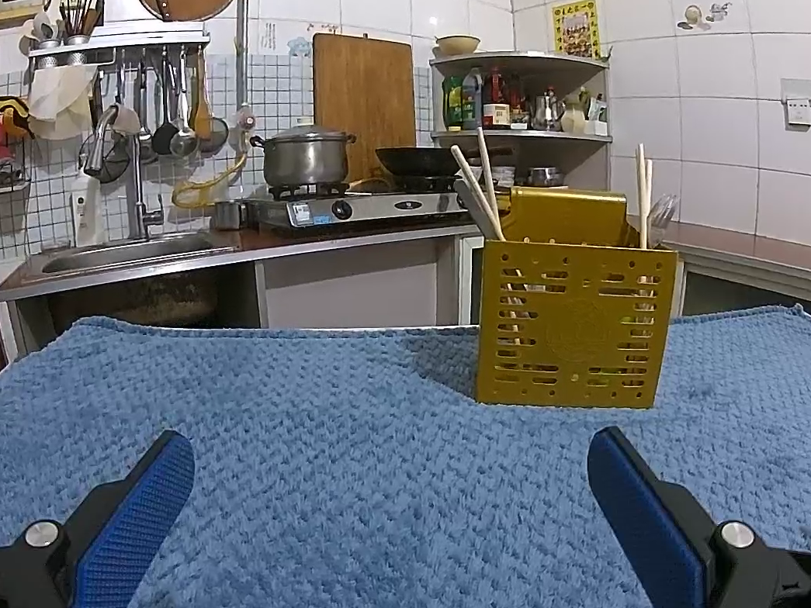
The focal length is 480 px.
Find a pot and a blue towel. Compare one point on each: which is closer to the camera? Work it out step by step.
Pot: pixel (306, 156), depth ≈ 125.1 cm
Blue towel: pixel (356, 443), depth ≈ 31.5 cm
Compare the depths: 31.5 < 125.1
Closer: blue towel
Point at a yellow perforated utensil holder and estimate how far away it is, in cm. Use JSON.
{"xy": [574, 326], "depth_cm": 33.9}
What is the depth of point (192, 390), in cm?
38.3
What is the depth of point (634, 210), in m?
1.73
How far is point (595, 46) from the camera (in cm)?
170.0
